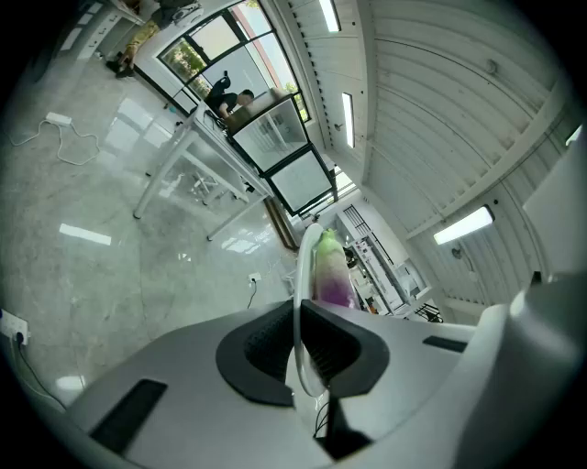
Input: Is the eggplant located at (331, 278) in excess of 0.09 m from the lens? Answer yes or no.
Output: yes
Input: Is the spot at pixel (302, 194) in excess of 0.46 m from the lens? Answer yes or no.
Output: yes
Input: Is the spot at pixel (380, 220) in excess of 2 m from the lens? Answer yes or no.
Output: yes
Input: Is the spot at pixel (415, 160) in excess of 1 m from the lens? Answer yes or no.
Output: yes
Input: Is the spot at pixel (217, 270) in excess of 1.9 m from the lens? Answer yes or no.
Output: no
